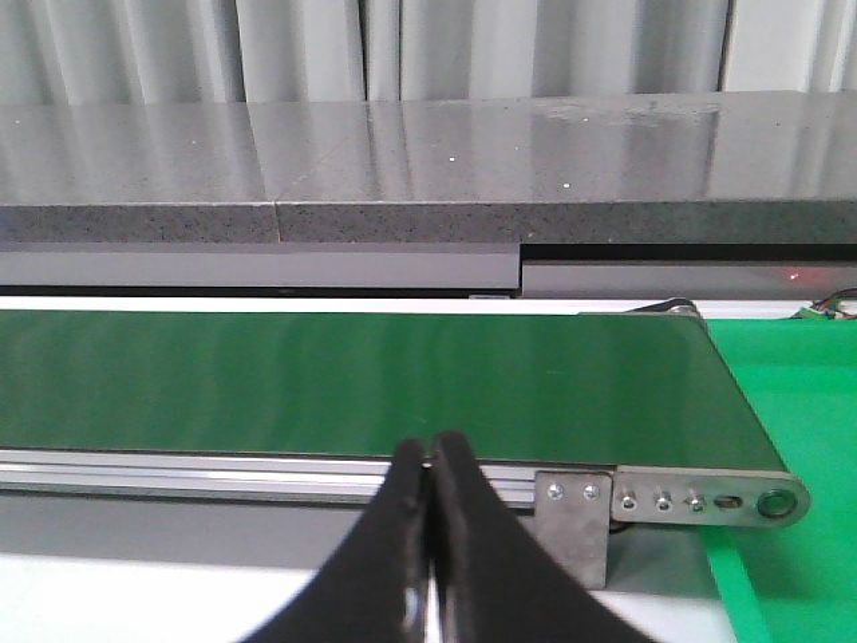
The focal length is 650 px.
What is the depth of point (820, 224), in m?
0.548
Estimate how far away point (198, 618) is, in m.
0.315
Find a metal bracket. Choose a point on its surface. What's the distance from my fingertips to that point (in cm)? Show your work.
Where the fingertips would meet: at (437, 485), depth ≈ 11.7 cm
Metal bracket: at (572, 501), depth ≈ 29.1 cm
Ahead = object depth − fingertip depth = 29.1 − 11.7 = 17.4 cm
Right of the fingertips ≈ 6.1 cm
Down from the fingertips ≈ 5.4 cm
Distance = √(ahead² + right² + down²) = √(17.4² + 6.1² + 5.4²) = 19.2 cm
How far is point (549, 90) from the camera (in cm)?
114.7
